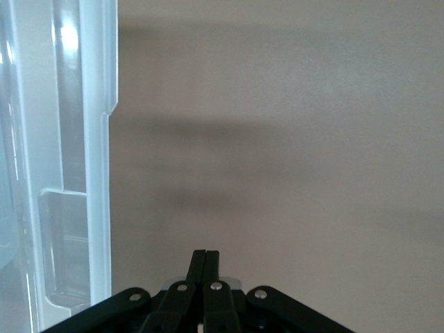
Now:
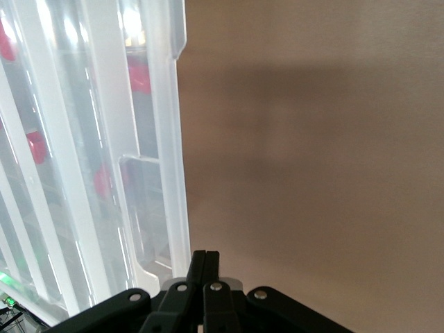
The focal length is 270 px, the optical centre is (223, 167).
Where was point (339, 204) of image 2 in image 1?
[158, 212]
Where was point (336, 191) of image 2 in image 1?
[154, 200]
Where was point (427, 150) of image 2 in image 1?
[208, 165]
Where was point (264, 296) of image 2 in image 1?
on the gripper
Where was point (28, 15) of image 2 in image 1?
out of view
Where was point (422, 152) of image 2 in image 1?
[205, 167]
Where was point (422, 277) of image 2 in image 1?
[221, 264]
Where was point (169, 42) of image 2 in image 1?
moved
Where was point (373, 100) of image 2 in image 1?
[170, 128]
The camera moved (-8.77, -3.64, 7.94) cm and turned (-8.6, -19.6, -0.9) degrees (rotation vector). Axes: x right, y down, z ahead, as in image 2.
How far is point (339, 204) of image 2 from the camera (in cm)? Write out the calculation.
Same point in image 1: (158, 212)
Lens distortion: small
Without the rotation = (158, 212) rotated by (8.6, 19.6, 0.9) degrees = (252, 170)
Shift in x = 252 - 339 = -87 px
Pixels from centre = 252 - 223 = 29 px
Depth = (focal length × move right - pixels from centre × move ahead) / shift = (270 × (-8.77) - 29 × 7.94) / (-87) = (-2367.9 - 230.26) / (-87) = -2598.16 / (-87) = 29.9 cm
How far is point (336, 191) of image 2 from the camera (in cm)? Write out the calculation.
Same point in image 1: (154, 200)
Lens distortion: small
Without the rotation = (154, 200) rotated by (8.6, 19.6, 0.9) degrees = (248, 158)
Shift in x = 248 - 336 = -88 px
Pixels from centre = 248 - 223 = 25 px
Depth = (focal length × move right - pixels from centre × move ahead) / shift = (270 × (-8.77) - 25 × 7.94) / (-88) = (-2367.9 - 198.5) / (-88) = -2566.4 / (-88) = 29.2 cm
